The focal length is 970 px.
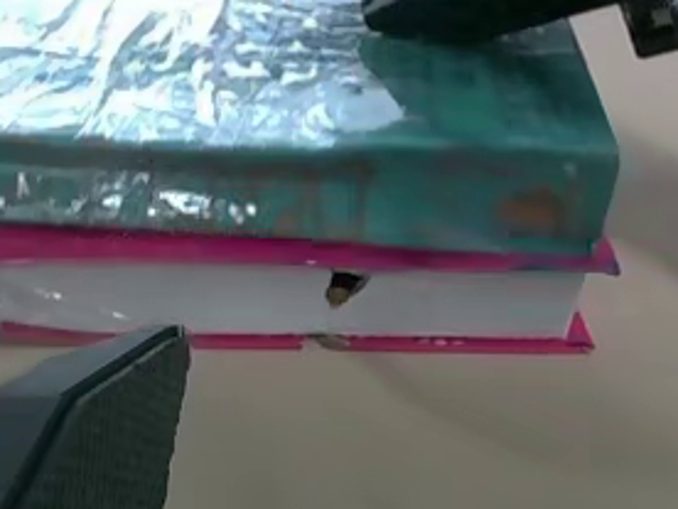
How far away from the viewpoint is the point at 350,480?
0.20 meters

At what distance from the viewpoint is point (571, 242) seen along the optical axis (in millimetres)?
226

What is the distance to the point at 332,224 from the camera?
0.724 ft

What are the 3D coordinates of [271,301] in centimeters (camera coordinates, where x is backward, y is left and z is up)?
(-23.1, 1.5, -1.1)

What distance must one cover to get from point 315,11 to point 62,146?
0.09m

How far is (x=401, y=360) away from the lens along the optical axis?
0.24 m

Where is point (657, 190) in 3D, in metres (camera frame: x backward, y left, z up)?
(-0.319, -0.108, 0.022)

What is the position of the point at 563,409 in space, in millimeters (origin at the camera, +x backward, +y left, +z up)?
(-225, -53, -37)

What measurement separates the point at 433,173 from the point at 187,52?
0.236ft

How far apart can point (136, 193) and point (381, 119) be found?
0.186 feet

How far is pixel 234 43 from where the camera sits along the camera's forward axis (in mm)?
250

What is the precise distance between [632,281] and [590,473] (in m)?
0.08

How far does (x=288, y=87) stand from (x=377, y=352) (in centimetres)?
6.7

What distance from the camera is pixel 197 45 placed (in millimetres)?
247

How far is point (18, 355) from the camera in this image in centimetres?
23.0

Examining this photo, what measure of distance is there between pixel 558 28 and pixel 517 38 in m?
0.01

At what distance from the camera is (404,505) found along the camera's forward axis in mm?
197

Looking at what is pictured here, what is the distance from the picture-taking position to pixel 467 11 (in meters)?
0.25
